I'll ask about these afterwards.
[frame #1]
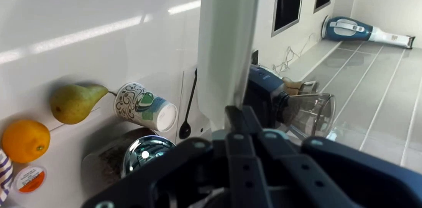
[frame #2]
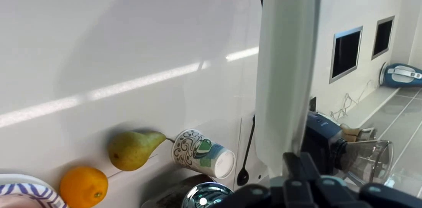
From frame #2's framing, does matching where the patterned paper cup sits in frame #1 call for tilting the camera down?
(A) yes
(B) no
A
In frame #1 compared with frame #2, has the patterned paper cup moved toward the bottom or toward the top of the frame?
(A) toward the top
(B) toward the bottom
A
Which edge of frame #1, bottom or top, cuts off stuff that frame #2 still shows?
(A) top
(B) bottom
A
